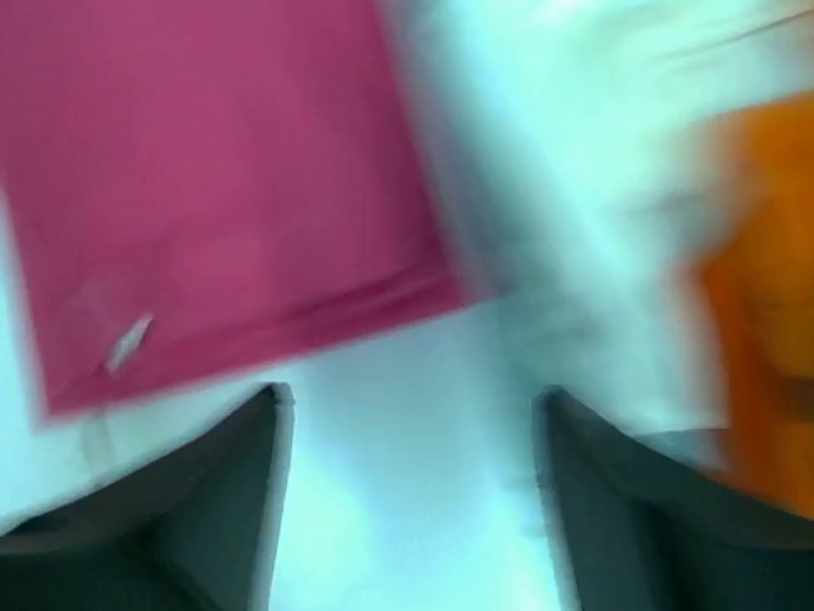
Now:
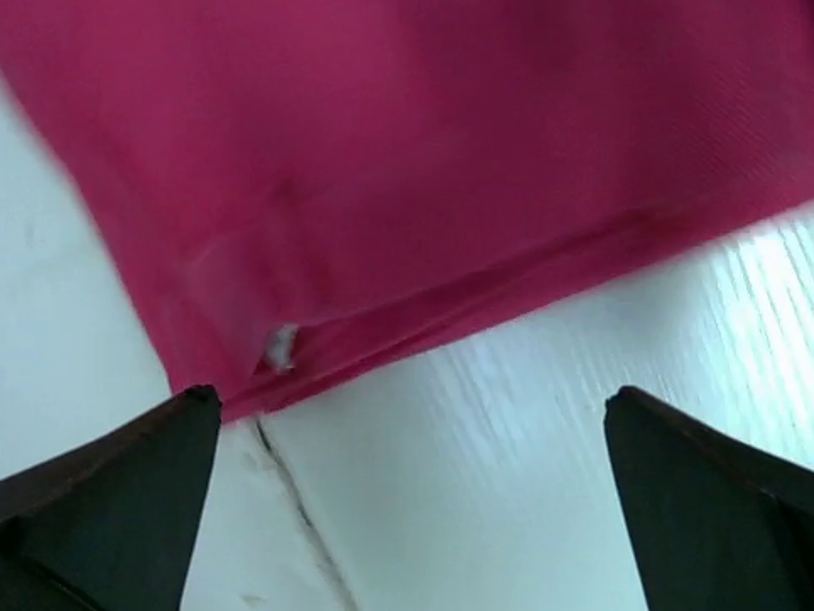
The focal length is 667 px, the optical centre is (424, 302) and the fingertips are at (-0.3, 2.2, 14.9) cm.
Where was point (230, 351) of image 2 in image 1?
[86, 355]
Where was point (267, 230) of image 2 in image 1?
[150, 262]
